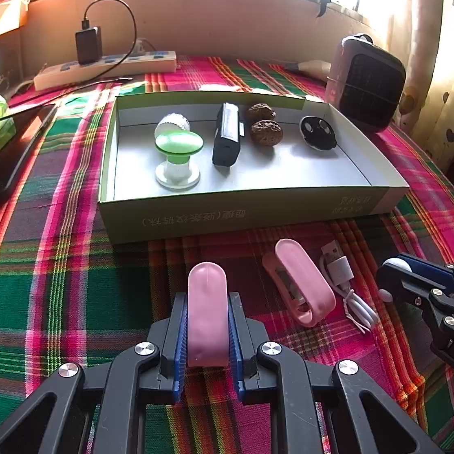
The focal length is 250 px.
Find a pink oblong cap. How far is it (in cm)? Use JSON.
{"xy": [207, 350], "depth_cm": 9.5}
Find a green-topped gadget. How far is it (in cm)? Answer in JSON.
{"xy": [178, 173], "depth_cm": 17.4}
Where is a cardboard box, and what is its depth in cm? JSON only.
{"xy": [361, 171], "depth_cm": 22.0}
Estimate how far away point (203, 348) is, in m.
0.095
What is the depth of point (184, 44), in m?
0.435
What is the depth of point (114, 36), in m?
0.389
